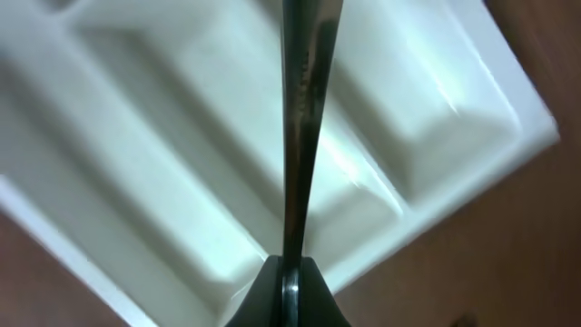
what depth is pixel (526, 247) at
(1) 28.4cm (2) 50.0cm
(1) 28.4cm

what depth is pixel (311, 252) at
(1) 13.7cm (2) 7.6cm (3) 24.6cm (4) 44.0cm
(3) 24.6cm

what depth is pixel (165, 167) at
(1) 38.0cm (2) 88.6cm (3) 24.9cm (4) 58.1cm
(3) 24.9cm

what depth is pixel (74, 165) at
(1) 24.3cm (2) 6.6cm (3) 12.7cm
(1) 24.3cm

